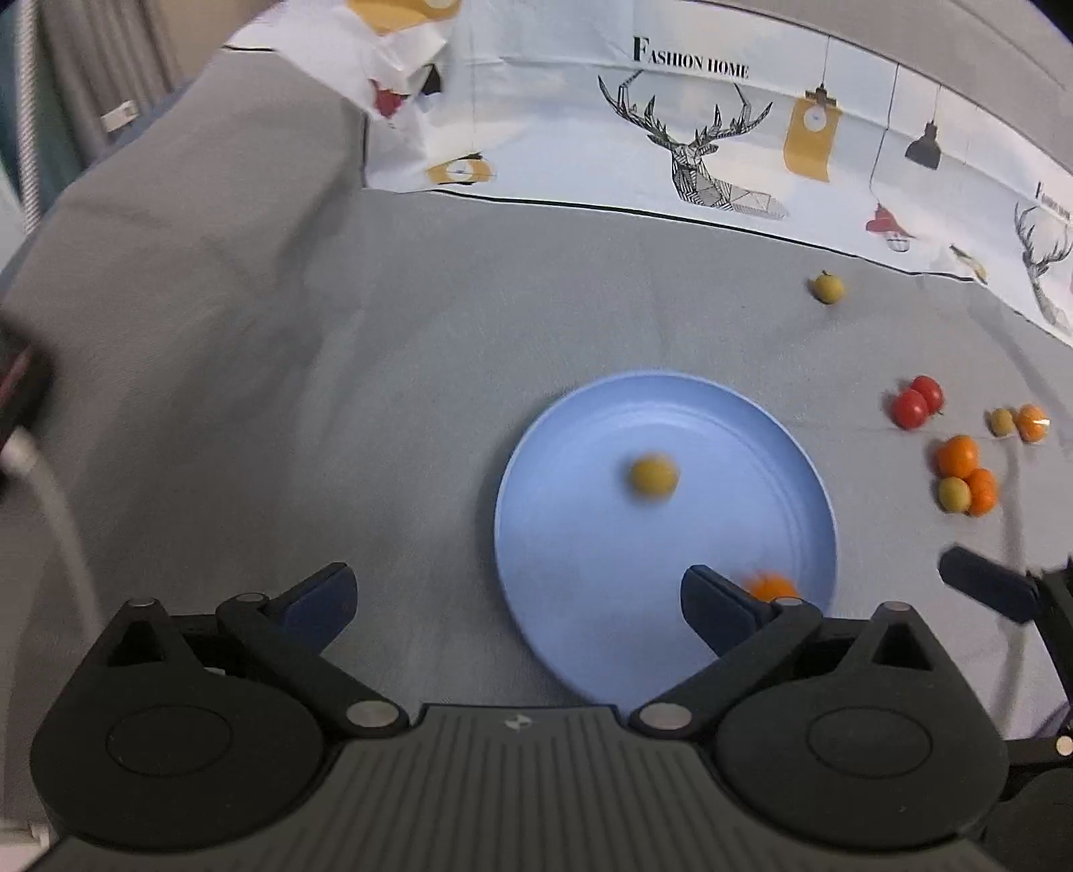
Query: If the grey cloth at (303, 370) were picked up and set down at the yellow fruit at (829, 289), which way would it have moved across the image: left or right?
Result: right
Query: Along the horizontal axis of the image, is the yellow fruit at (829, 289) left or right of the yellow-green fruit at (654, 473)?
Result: right
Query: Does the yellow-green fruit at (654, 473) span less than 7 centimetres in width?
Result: Yes.
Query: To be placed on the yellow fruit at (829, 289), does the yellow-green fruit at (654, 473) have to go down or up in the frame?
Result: up
